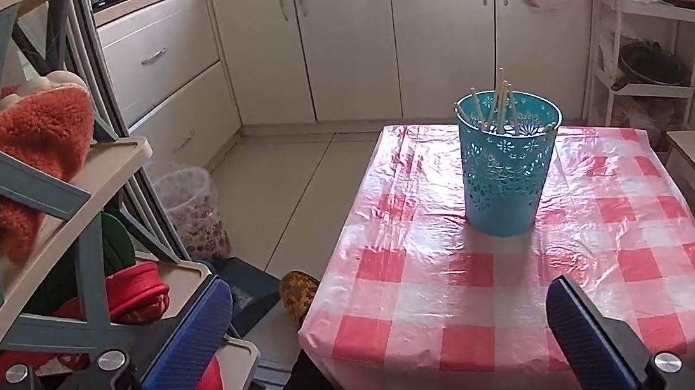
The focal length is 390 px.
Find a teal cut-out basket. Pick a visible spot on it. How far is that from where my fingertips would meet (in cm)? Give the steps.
Where the fingertips would meet: at (385, 270), depth ~ 13.1 cm
Teal cut-out basket: at (504, 167), depth ~ 42.9 cm
Forward = object depth - fingertip depth = 42.9 - 13.1 = 29.8 cm
Right of the fingertips ~ 13.3 cm
Down from the fingertips ~ -3.7 cm
Straight-line distance = sqrt(forward**2 + right**2 + down**2) = sqrt(29.8**2 + 13.3**2 + (-3.7)**2) = 32.8 cm
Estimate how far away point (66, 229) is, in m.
0.198
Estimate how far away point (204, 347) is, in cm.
9.1
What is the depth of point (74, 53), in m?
0.362
